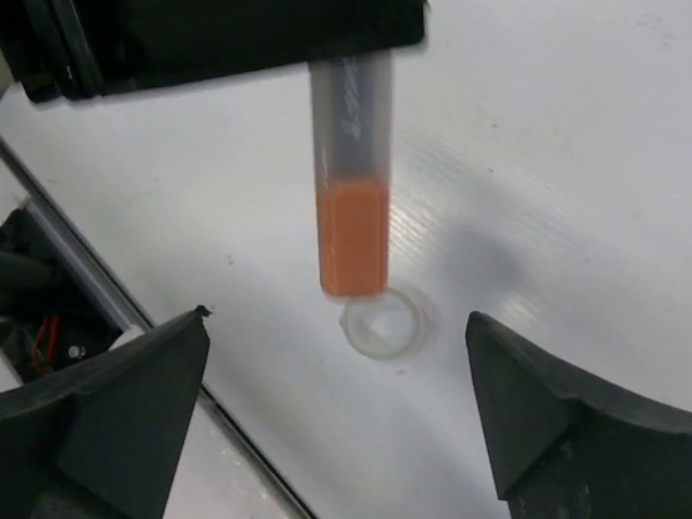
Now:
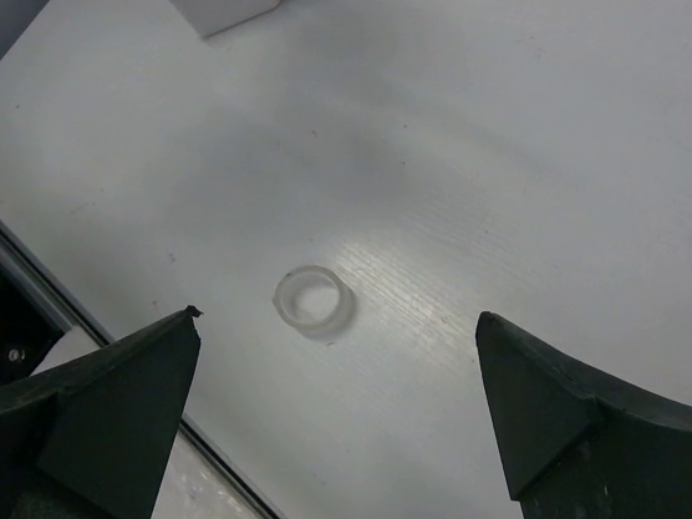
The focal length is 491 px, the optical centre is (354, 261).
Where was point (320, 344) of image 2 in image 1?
[390, 372]
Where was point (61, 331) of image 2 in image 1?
[120, 329]
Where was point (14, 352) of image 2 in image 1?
[74, 349]
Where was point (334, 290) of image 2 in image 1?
[408, 315]
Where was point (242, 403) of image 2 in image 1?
[304, 426]
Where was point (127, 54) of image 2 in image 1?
hidden
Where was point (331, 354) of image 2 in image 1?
[402, 384]
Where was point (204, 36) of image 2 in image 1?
hidden
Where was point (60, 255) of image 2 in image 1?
[116, 247]
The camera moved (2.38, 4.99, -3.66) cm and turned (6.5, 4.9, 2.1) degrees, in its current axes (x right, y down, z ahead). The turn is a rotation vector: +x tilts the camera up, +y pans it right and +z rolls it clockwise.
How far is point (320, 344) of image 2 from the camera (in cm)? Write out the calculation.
Match in image 1: (390, 372)
Lens distortion: small
Corrected for the turn = (390, 372) rotated by (-6.5, -4.9, -2.1) degrees = (354, 431)
Shift in y = 431 - 344 = 87 px
Pixels from centre = 431 - 261 = 170 px
Depth = (focal length × move down - pixels from centre × move ahead) / shift = (491 × 4.99 - 170 × (-3.66)) / 87 = (2450.09 - (-622.2)) / 87 = 3072.29 / 87 = 35.3 cm
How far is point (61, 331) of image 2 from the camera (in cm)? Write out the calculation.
Match in image 1: (120, 329)
Lens distortion: small
Corrected for the turn = (120, 329) rotated by (-6.5, -4.9, -2.1) degrees = (64, 402)
Shift in y = 402 - 331 = 71 px
Pixels from centre = 402 - 261 = 141 px
Depth = (focal length × move down - pixels from centre × move ahead) / shift = (491 × 4.99 - 141 × (-3.66)) / 71 = (2450.09 - (-516.06)) / 71 = 2966.15 / 71 = 41.8 cm
